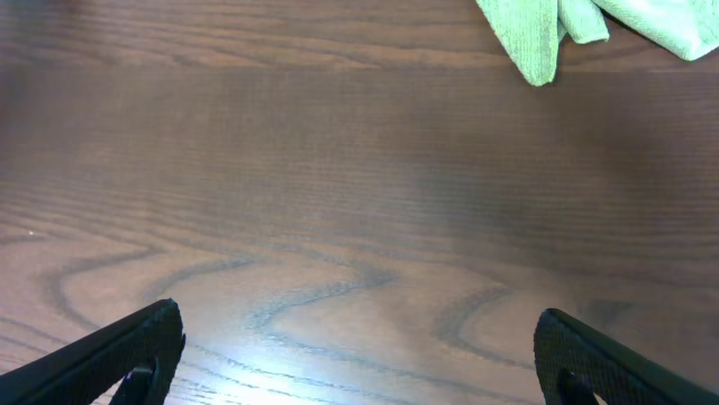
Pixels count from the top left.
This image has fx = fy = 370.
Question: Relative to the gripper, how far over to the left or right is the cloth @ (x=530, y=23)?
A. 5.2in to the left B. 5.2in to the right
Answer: B

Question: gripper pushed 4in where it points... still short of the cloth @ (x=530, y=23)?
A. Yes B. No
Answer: A

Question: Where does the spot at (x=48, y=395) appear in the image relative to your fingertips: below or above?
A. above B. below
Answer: B

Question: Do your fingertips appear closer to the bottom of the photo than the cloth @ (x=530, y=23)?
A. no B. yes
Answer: B

